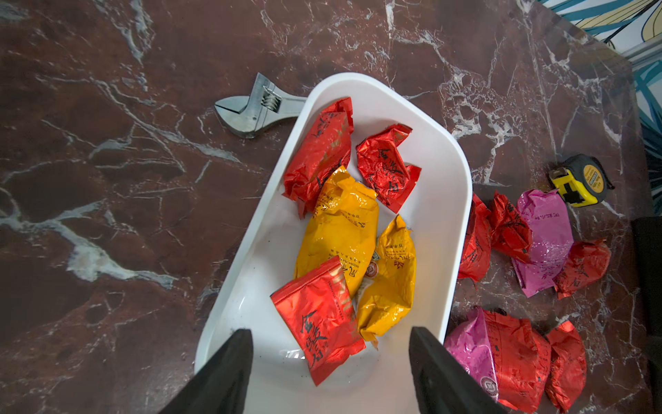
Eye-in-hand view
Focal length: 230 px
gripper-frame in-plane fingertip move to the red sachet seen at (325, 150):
left: 0 centimeters and up: 4 centimeters
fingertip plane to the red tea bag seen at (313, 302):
6 centimeters
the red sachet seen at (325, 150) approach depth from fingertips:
11 centimeters
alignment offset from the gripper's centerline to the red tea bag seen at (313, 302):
left: 1 centimeter and down: 5 centimeters
